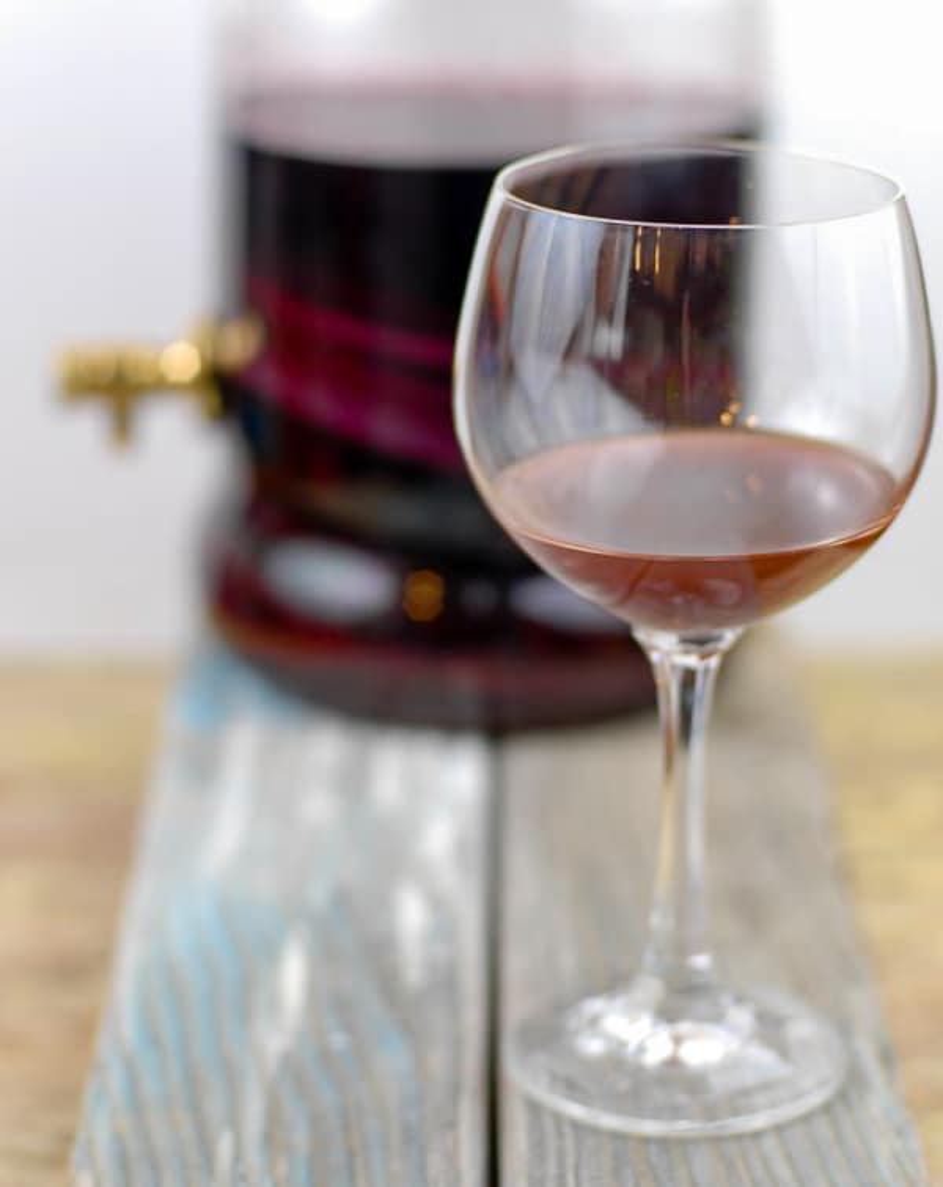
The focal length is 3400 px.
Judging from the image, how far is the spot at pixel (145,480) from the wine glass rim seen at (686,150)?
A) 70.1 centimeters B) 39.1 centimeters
B
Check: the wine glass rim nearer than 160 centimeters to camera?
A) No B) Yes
B
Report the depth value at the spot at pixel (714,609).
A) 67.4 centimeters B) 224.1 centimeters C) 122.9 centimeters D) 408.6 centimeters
A
